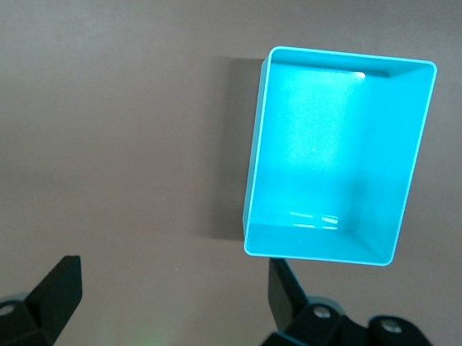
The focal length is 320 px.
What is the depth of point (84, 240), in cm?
61.0
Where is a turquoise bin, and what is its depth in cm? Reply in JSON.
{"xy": [341, 116], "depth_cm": 56.3}
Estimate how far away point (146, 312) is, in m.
0.641
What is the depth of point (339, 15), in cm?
53.1
